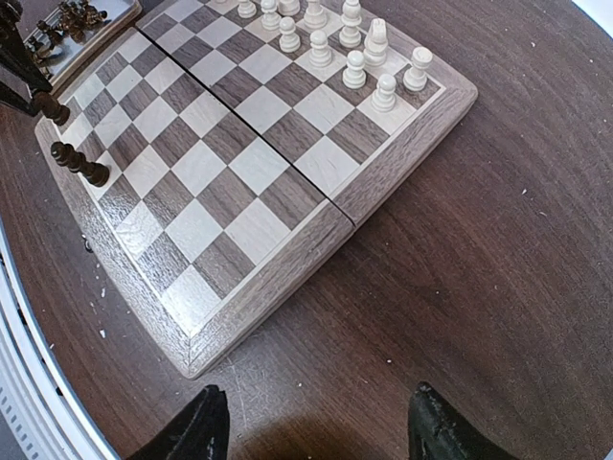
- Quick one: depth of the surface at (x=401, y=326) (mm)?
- 200 millimetres.
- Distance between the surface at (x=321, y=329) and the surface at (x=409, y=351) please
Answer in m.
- 0.060 metres.
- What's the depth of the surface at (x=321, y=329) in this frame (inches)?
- 8.0 inches.
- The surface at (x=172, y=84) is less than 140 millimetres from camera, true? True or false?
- False.
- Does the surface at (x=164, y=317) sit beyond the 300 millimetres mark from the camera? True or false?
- False.
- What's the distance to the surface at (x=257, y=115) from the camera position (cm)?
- 20.9 centimetres.
